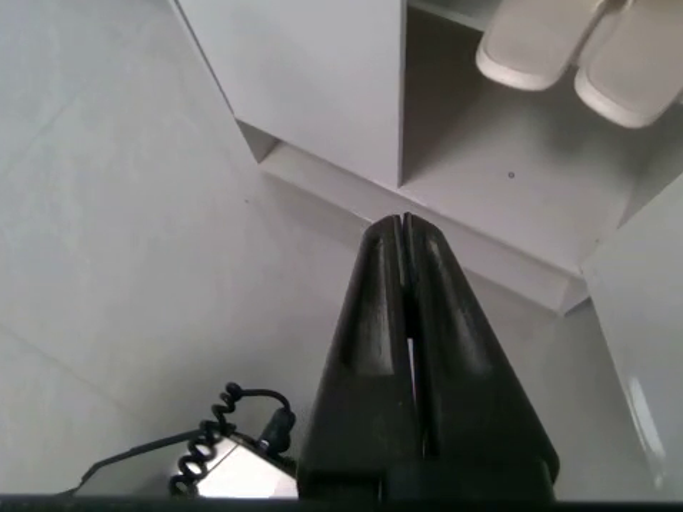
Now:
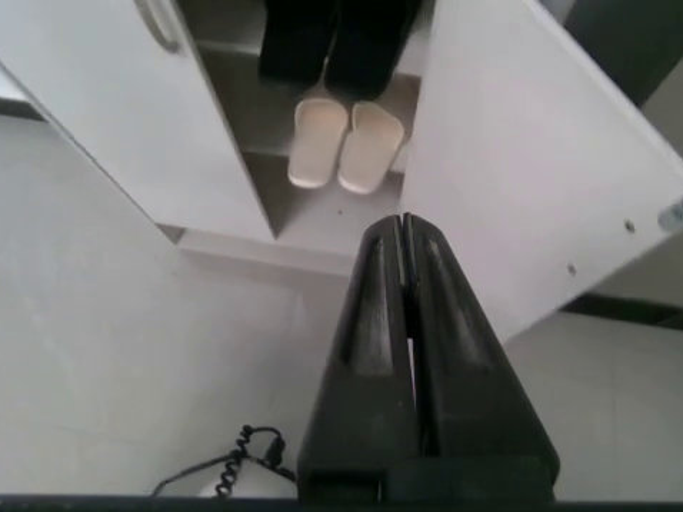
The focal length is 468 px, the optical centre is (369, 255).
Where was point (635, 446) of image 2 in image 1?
out of view
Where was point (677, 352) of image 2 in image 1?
out of view
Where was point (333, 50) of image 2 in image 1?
out of view
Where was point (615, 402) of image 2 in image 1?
out of view
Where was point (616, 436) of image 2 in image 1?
out of view
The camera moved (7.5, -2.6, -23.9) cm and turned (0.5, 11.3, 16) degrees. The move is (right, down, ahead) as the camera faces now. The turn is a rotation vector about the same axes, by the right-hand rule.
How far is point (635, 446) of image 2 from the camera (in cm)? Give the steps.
In image 1: out of view, so can't triangulate
Depth ~ 103.6 cm
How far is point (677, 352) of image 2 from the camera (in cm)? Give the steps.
In image 1: out of view, so can't triangulate
Depth ~ 109.1 cm
